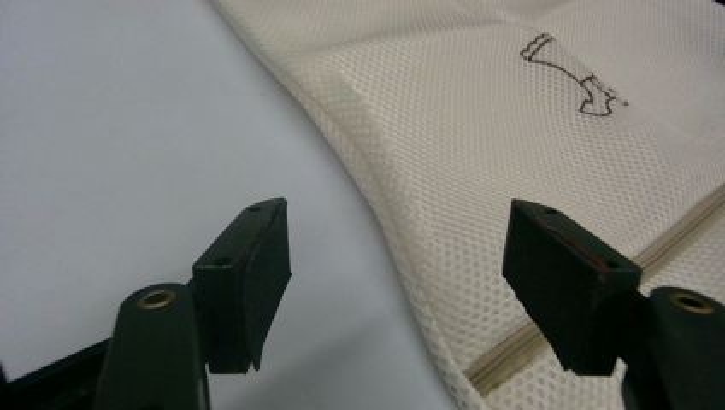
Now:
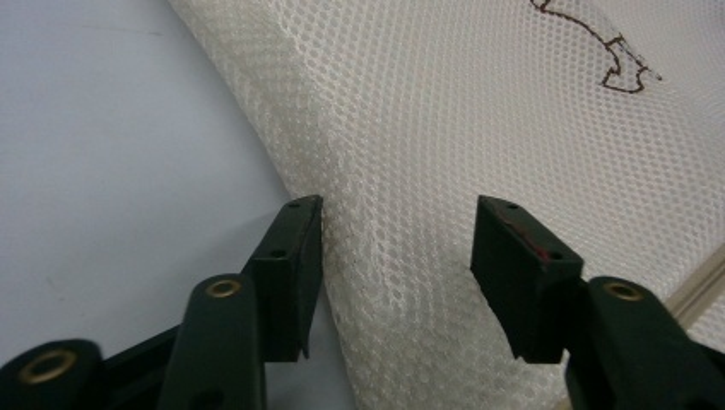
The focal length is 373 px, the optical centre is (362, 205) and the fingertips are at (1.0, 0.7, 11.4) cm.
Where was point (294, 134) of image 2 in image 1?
[363, 150]
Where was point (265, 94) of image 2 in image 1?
[343, 127]
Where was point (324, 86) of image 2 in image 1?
[380, 120]
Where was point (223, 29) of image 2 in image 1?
[314, 89]
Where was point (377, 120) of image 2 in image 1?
[416, 140]
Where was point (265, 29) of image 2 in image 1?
[341, 87]
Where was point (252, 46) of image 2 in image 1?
[333, 98]
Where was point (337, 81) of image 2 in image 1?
[388, 116]
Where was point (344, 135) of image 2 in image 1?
[396, 149]
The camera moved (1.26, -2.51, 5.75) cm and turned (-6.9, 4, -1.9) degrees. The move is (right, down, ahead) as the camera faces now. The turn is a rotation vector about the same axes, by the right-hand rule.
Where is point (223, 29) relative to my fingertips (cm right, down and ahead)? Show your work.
Match in image 1: (314, 89)
Lens distortion: small
Without the rotation = (314, 89) rotated by (6.9, -4, 1.9) degrees = (289, 34)
Disparity in x = 289 - 223 = 66 px
Pixels from centre = 289 - 362 = -73 px
Depth = (focal length * move right - pixels from centre * move ahead) / disparity = (373 * 1.26 - (-73) * 5.75) / 66 = (469.98 - (-419.75)) / 66 = 889.73 / 66 = 13.5 cm
Right of the camera = (x - centre x) * depth / focal length = (223 - 362) * 13.5 / 373 = -5.0 cm
Down from the camera = (y - centre y) * depth / focal length = (29 - 205) * 13.5 / 373 = -6.4 cm
From the fingertips = (right, down, depth) - fingertips = (-5.0, -6.4, 13.5) - (1.0, 0.7, 11.4) = (-6.0, -7.1, 2.1) cm
If I closed now, would that point be between the fingertips? no
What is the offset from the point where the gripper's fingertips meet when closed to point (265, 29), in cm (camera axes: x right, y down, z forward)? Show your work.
Match in image 1: (341, 87)
Lens distortion: small
Without the rotation = (341, 87) rotated by (6.9, -4, 1.9) degrees = (318, 33)
Disparity in x = 318 - 265 = 53 px
Pixels from centre = 318 - 362 = -44 px
Depth = (focal length * move right - pixels from centre * move ahead) / disparity = (373 * 1.26 - (-44) * 5.75) / 53 = (469.98 - (-253)) / 53 = 722.98 / 53 = 13.6 cm
Right of the camera = (x - centre x) * depth / focal length = (265 - 362) * 13.6 / 373 = -3.5 cm
Down from the camera = (y - centre y) * depth / focal length = (29 - 205) * 13.6 / 373 = -6.4 cm
From the fingertips = (right, down, depth) - fingertips = (-3.5, -6.4, 13.6) - (1.0, 0.7, 11.4) = (-4.5, -7.1, 2.2) cm
If I closed now, would that point be between the fingertips? no
